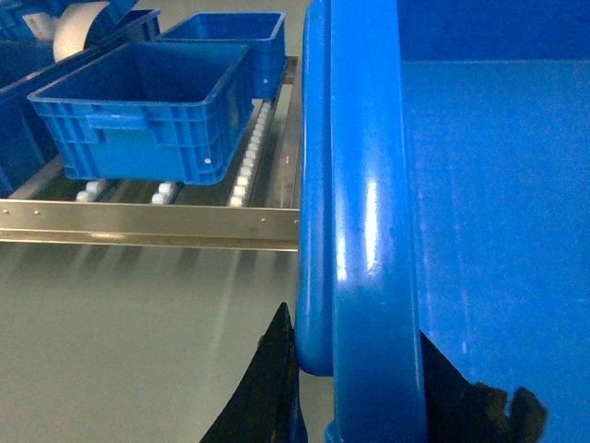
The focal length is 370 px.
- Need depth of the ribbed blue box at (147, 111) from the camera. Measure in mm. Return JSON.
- {"result_mm": 612}
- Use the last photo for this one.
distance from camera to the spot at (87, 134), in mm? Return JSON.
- {"result_mm": 651}
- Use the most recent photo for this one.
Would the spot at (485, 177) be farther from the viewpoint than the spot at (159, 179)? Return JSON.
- {"result": false}
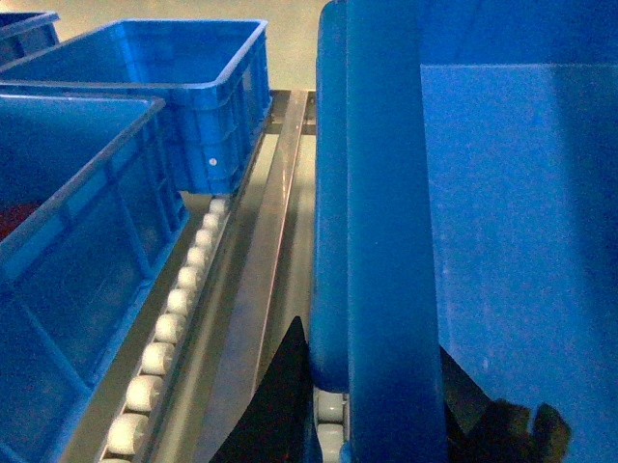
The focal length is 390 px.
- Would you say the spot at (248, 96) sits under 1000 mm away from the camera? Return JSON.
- {"result": true}
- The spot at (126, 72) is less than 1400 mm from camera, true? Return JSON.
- {"result": true}
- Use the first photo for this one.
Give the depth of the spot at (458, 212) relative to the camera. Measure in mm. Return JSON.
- {"result_mm": 239}
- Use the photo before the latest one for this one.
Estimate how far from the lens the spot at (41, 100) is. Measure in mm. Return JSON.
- {"result_mm": 617}
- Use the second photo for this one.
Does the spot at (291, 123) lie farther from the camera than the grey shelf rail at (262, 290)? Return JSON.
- {"result": true}
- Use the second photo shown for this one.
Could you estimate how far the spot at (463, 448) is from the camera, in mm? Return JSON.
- {"result_mm": 60}
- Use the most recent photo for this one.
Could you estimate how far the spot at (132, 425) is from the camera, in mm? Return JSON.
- {"result_mm": 317}
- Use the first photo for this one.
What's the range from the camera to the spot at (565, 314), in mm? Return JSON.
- {"result_mm": 216}
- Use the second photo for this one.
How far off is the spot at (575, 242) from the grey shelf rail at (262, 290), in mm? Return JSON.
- {"result_mm": 284}
